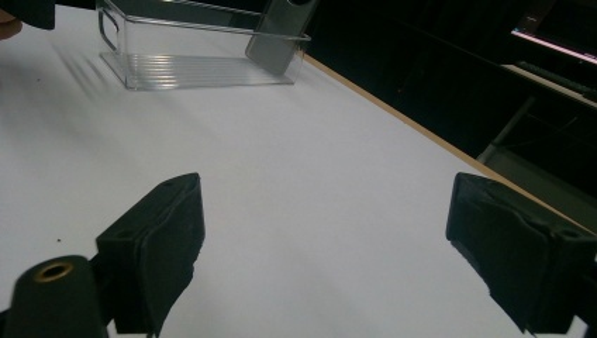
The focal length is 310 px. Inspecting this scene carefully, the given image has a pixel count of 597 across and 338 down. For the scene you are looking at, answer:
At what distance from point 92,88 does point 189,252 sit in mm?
298

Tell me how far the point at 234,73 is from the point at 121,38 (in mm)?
154

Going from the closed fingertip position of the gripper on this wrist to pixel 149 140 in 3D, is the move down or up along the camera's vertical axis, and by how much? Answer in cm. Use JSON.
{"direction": "up", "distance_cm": 3.2}

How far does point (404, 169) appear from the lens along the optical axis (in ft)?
1.218

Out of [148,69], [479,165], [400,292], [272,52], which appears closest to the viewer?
[400,292]

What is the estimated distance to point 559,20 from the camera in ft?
4.197

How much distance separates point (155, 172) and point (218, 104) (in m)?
0.142

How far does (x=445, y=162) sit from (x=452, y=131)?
178.9 cm

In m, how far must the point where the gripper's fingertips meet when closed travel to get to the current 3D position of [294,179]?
0.175

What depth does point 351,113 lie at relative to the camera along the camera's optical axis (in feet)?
1.516

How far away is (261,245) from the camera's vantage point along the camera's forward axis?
0.214 metres

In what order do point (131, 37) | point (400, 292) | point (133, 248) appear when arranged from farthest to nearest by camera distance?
point (131, 37)
point (400, 292)
point (133, 248)

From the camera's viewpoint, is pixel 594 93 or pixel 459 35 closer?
pixel 594 93

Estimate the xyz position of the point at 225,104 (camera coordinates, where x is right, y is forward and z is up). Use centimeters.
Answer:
(-8.5, 36.1, 7.5)

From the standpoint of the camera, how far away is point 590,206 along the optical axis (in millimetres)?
1349

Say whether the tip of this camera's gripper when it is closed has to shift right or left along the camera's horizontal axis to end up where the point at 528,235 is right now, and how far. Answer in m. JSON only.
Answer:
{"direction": "right", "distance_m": 0.042}

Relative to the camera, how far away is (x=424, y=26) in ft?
4.839

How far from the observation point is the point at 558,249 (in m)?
0.062

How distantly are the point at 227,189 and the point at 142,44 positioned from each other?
18.1 centimetres

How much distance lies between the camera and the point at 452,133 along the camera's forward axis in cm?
200.4

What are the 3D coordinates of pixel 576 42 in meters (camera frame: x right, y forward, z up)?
(1.153, 1.261, 0.521)

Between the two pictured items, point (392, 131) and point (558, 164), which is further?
point (558, 164)

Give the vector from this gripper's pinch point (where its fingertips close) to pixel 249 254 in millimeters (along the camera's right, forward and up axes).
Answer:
(-41, 93, -51)

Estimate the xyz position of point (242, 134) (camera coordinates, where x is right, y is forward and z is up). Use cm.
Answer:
(-5.7, 32.1, 3.6)

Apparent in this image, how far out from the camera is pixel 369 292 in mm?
210

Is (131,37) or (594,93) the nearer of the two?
(131,37)

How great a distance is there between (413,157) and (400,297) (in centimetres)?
23.3
